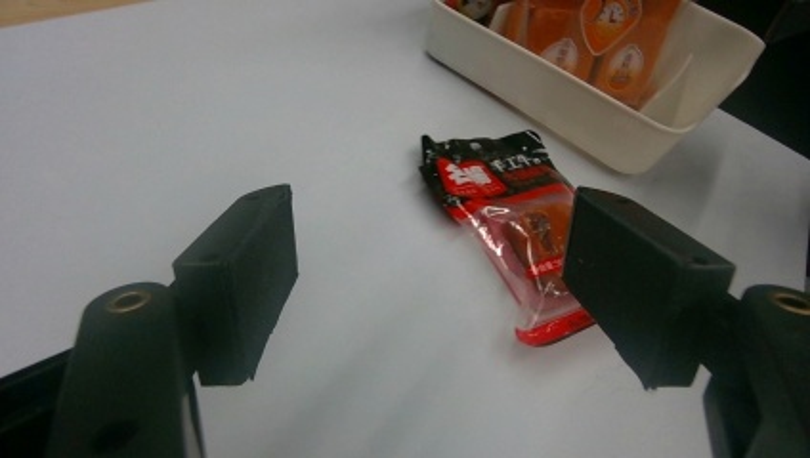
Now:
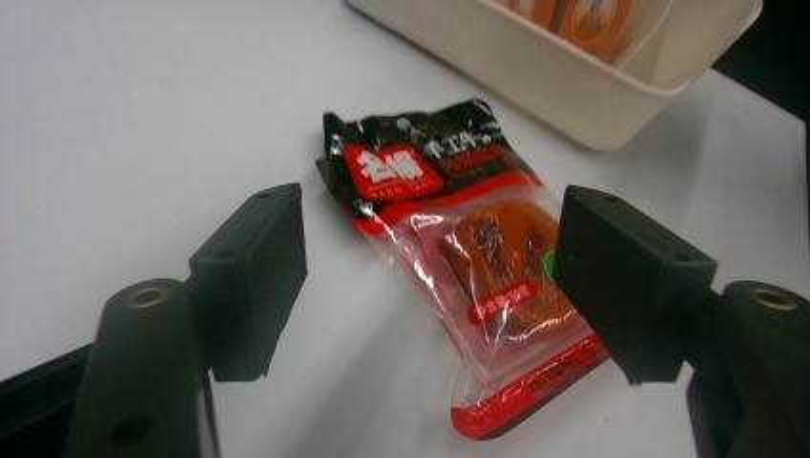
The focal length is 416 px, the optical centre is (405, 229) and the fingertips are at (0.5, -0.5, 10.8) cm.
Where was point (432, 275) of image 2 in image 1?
[500, 247]
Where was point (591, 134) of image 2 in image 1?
[619, 161]
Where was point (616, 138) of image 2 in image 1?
[639, 165]
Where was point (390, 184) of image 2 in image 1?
[468, 186]
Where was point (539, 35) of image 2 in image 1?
[577, 83]
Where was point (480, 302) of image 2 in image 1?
[534, 264]
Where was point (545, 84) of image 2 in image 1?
[583, 121]
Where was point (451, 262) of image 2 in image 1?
[511, 240]
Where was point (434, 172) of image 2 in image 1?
[499, 181]
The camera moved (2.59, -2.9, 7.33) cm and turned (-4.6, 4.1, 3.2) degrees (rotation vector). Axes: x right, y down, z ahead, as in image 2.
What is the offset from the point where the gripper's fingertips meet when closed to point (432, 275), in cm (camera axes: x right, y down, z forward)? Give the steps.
Match in image 1: (500, 247)
Lens distortion: small
With the camera's turn undone = (500, 247) rotated by (4.6, -4.1, -3.2) degrees = (469, 209)
Shift in y = 209 - 275 = -66 px
Pixels from centre = 209 - 229 = -20 px
Depth = (focal length * move down - pixels from centre * move ahead) / shift = (416 * (-2.9) - (-20) * 7.33) / (-66) = (-1206.4 - (-146.6)) / (-66) = -1059.8 / (-66) = 16.1 cm
Right of the camera = (x - centre x) * depth / focal length = (432 - 405) * 16.1 / 416 = 1.0 cm
Down from the camera = (y - centre y) * depth / focal length = (275 - 229) * 16.1 / 416 = 1.8 cm
From the fingertips = (right, down, depth) - fingertips = (1.0, 1.8, 16.1) - (0.5, -0.5, 10.8) = (0.5, 2.3, 5.3) cm
If I closed now, would that point be between the fingertips? no
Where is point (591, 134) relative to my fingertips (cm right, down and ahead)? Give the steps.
Match in image 1: (619, 161)
Lens distortion: small
With the camera's turn undone = (619, 161) rotated by (4.6, -4.1, -3.2) degrees = (581, 118)
Shift in y = 118 - 134 = -16 px
Pixels from centre = 118 - 229 = -111 px
Depth = (focal length * move down - pixels from centre * move ahead) / shift = (416 * (-2.9) - (-111) * 7.33) / (-16) = (-1206.4 - (-813.63)) / (-16) = -392.77 / (-16) = 24.5 cm
Right of the camera = (x - centre x) * depth / focal length = (591 - 405) * 24.5 / 416 = 11.0 cm
Down from the camera = (y - centre y) * depth / focal length = (134 - 229) * 24.5 / 416 = -5.6 cm
From the fingertips = (right, down, depth) - fingertips = (11.0, -5.6, 24.5) - (0.5, -0.5, 10.8) = (10.5, -5.1, 13.7) cm
If I closed now, would that point be between the fingertips? no
